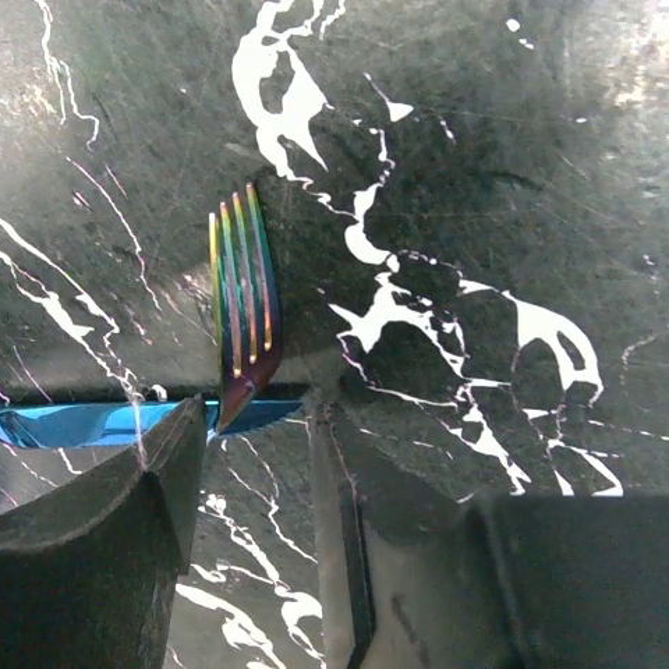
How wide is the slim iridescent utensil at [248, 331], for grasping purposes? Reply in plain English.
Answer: The true width of the slim iridescent utensil at [248, 331] is 0.015m.
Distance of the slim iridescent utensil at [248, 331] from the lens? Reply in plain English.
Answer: The distance from the camera to the slim iridescent utensil at [248, 331] is 0.140m.
